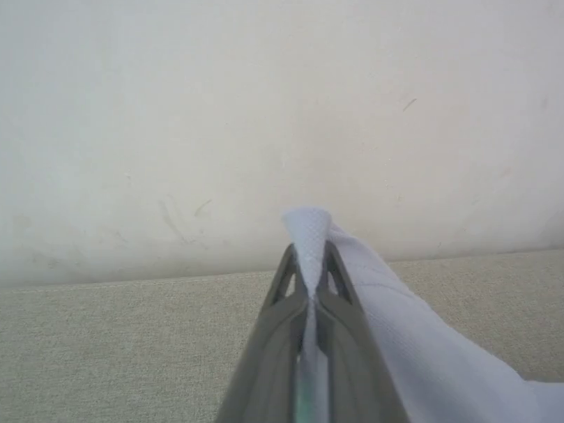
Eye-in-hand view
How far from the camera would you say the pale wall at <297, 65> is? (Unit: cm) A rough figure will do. Its depth is about 29 centimetres.
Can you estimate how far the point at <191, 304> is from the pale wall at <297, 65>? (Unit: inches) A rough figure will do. Somewhere around 9 inches.
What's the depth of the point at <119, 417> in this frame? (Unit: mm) Depth: 235 millimetres.
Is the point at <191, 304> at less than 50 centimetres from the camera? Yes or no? yes
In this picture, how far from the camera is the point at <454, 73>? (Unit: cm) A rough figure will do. I'd estimate 29 centimetres.
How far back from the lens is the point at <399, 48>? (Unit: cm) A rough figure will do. Roughly 27 centimetres from the viewpoint.
